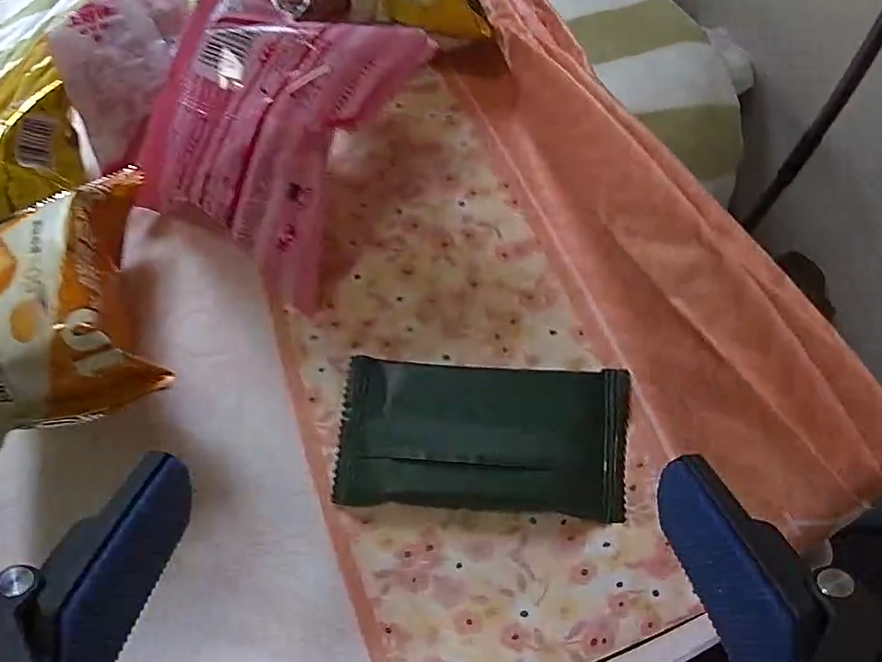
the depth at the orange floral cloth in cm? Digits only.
15.0

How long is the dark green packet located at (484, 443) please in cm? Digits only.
9.3

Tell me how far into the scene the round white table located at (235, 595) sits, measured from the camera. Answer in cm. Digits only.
16.1

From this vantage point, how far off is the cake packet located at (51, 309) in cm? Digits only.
16.7

